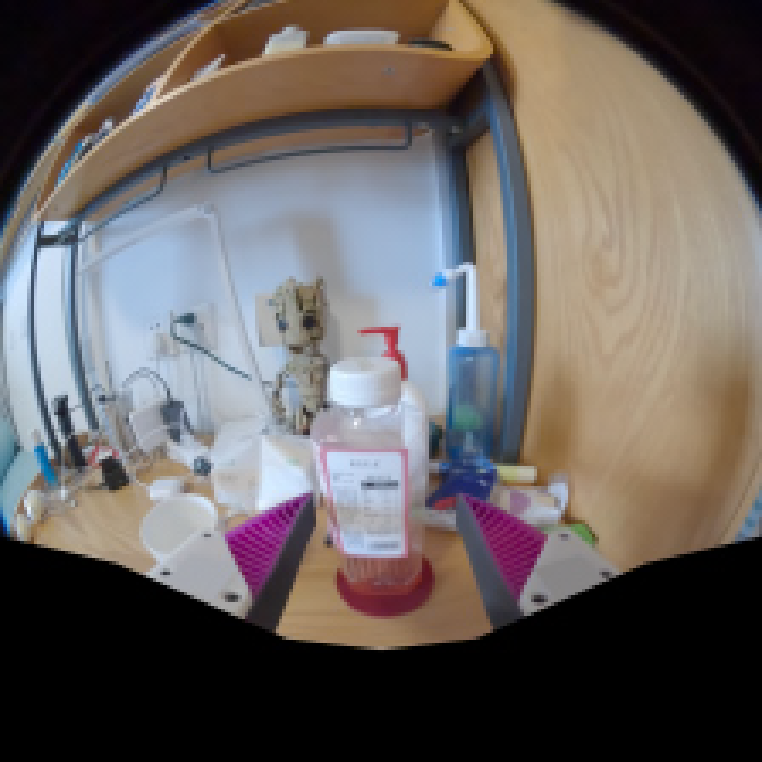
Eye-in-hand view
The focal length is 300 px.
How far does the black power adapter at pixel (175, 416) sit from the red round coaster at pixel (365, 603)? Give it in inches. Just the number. 15.4
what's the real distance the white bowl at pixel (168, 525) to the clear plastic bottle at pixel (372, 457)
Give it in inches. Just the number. 7.3
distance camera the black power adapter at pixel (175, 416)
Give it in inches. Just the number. 15.2
